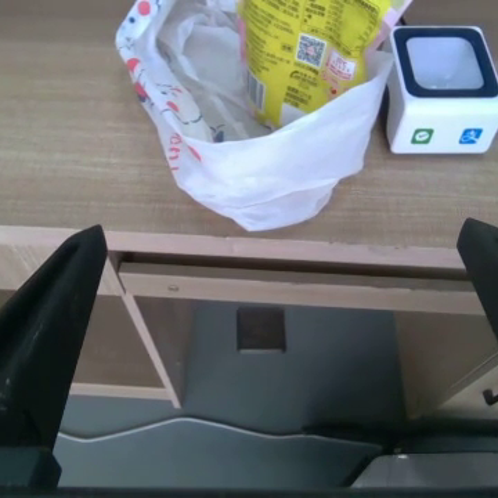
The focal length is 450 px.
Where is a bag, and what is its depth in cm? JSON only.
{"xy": [260, 173], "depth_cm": 32.5}
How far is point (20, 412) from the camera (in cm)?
8.0
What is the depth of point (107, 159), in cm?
42.7
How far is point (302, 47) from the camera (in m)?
0.37
